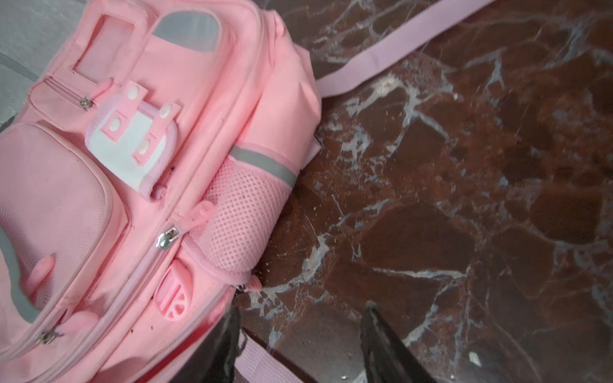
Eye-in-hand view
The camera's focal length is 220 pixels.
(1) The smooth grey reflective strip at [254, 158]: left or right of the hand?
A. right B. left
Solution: B
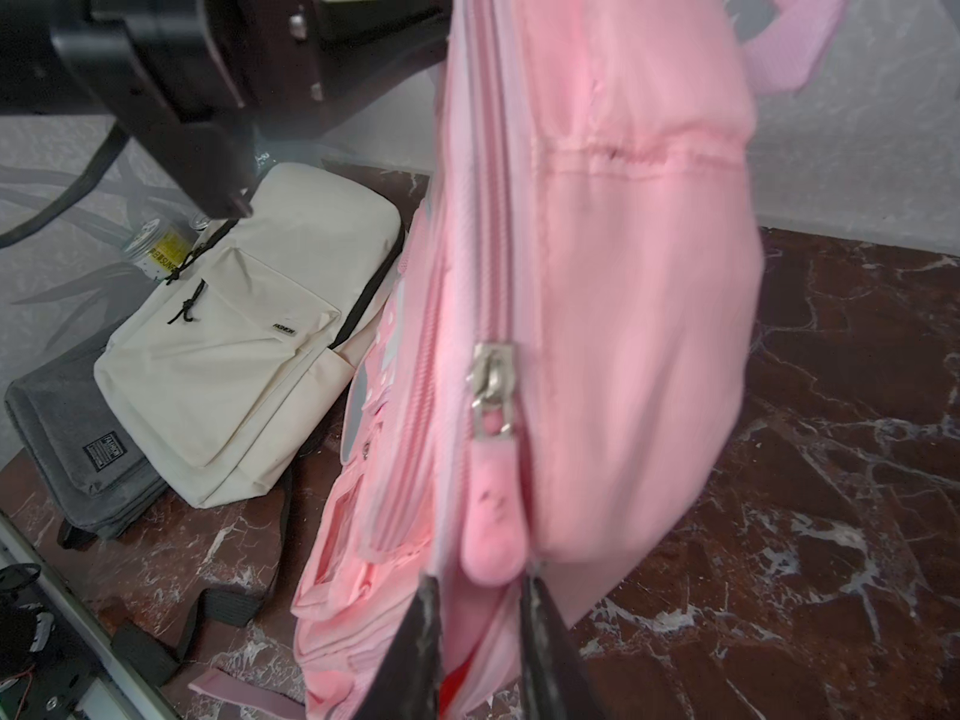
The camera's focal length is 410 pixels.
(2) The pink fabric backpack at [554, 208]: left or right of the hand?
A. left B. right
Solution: B
